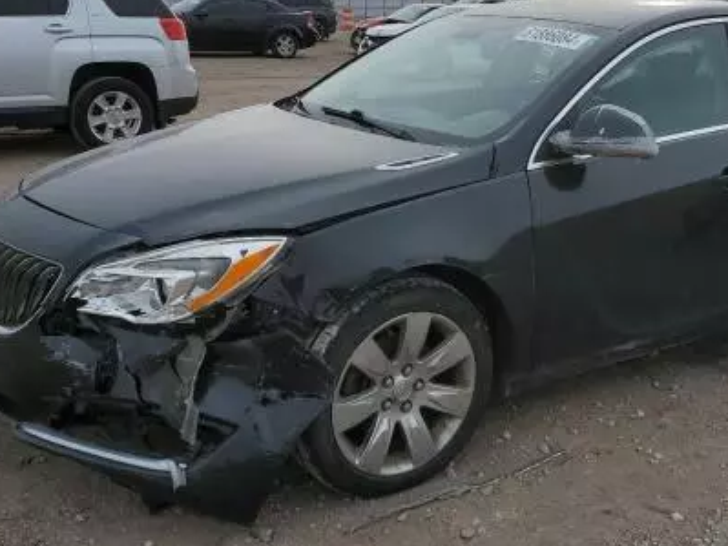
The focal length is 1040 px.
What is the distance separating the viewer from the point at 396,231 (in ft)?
10.5

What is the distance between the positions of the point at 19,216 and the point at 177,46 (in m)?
6.93

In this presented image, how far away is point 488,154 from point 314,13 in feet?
101

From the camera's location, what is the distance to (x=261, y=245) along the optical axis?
3.06 meters

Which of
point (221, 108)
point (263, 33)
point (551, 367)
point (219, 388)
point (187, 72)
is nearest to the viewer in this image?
point (219, 388)

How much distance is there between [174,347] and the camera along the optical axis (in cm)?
300

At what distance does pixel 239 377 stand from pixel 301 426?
233 millimetres

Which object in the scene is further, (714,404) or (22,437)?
(714,404)

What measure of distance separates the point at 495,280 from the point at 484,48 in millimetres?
1239

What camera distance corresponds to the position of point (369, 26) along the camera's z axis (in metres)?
24.9

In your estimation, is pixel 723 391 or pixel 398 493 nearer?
pixel 398 493

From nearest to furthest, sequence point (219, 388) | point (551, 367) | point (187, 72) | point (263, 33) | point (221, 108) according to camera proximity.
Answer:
point (219, 388) → point (551, 367) → point (187, 72) → point (221, 108) → point (263, 33)

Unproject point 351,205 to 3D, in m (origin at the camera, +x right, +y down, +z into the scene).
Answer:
(-0.04, -0.21, 3.20)

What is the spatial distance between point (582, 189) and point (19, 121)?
710cm

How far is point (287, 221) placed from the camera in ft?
10.2

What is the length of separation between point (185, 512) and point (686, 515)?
1.59 meters

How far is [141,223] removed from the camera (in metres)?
3.15

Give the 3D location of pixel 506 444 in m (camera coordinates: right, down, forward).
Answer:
(0.52, 0.62, 3.77)

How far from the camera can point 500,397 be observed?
3.63 meters

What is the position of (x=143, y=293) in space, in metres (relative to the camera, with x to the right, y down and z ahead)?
(-0.63, 0.06, 3.03)

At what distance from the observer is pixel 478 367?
3.46 m

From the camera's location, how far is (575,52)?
383cm
